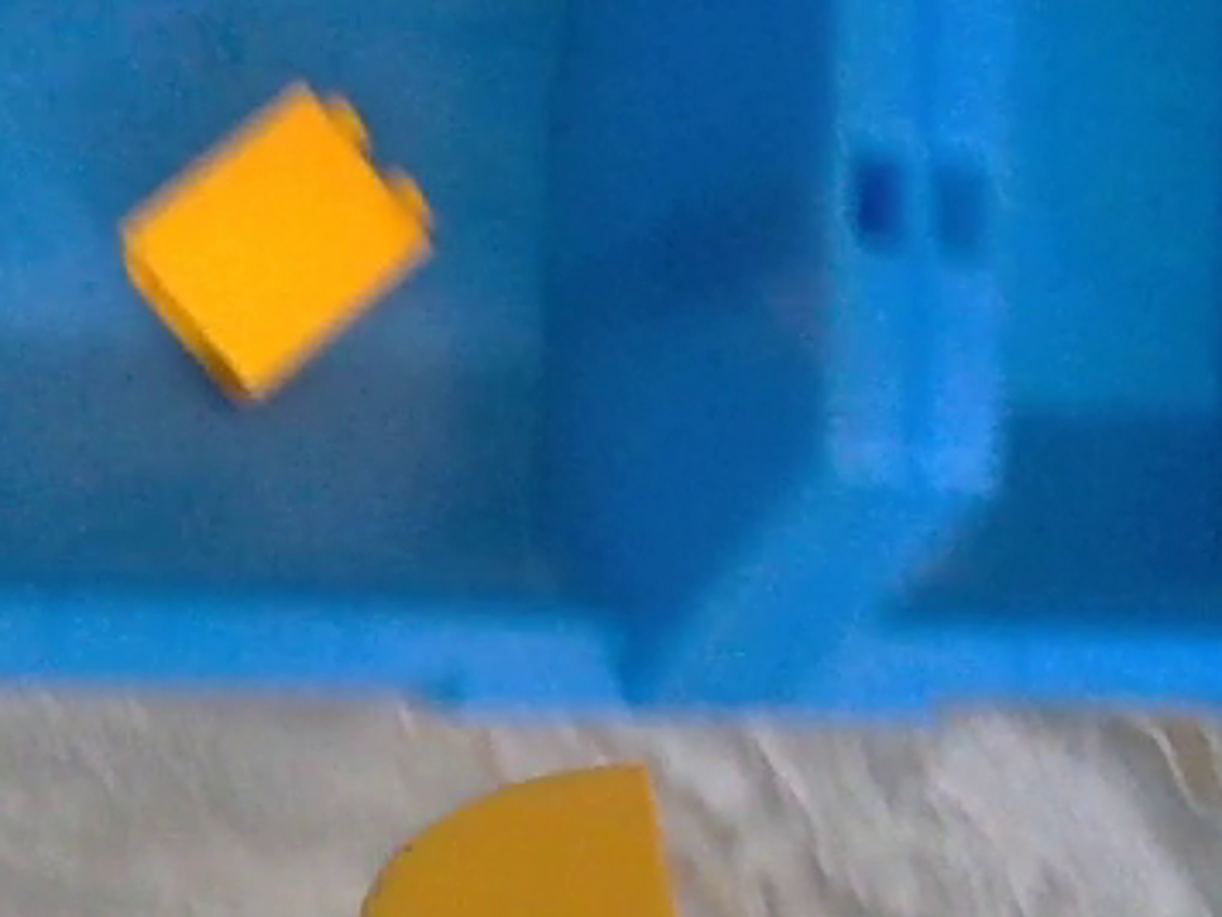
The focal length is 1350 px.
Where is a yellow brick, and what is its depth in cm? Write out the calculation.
Pixel: (279, 235)
Edges: (208, 155), (345, 323)
Size in the image = sqrt((345 - 208)**2 + (323 - 155)**2) = 217 px
True size ~ 3.4 cm
Depth = focal length * true size / size in the image = 1350 * 3.4 / 217 = 21.2 cm
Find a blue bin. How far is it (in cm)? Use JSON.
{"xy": [952, 111], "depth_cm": 15.4}
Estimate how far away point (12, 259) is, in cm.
23.6
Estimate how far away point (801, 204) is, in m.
0.157
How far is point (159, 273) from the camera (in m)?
0.210
